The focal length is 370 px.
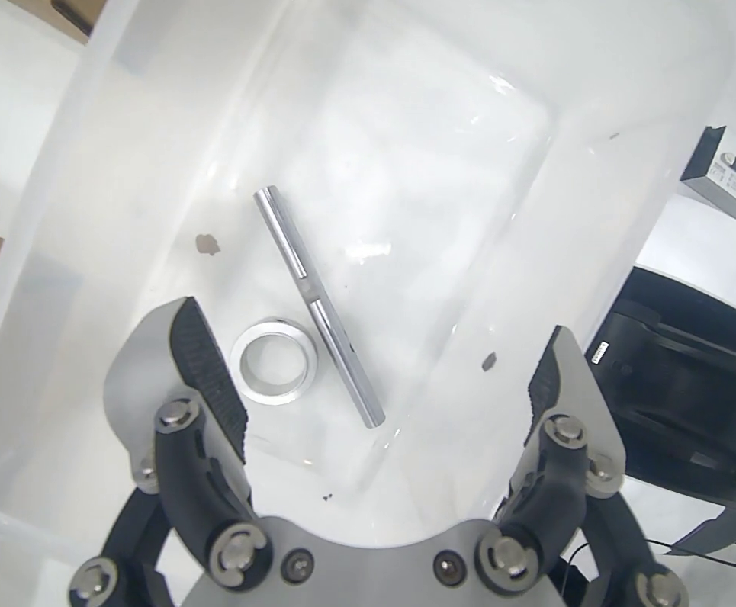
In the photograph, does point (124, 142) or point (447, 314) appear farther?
point (447, 314)

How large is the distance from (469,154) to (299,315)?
0.461 ft

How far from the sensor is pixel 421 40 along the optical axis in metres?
0.209

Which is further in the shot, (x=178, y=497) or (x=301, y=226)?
(x=301, y=226)

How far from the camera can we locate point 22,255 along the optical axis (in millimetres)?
122

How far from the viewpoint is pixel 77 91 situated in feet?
0.388

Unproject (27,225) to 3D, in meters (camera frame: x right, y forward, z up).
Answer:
(-0.121, 0.120, 0.028)

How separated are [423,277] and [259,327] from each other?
0.338 ft

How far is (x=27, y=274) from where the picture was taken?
12.8 centimetres

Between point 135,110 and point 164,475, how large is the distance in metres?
0.152

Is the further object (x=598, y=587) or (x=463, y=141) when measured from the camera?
(x=463, y=141)

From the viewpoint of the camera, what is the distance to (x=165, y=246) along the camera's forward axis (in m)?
0.202

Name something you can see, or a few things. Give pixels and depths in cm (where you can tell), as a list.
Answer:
- silver ring (274, 373)
- thin metal rod (318, 306): 21.5 cm

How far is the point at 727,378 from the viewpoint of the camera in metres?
0.635

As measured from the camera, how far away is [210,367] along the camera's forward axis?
0.351 ft

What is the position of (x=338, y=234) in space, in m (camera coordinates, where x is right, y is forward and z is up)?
(-0.017, 0.217, 0.041)

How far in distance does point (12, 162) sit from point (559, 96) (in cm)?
31.8

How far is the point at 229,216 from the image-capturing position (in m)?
0.206
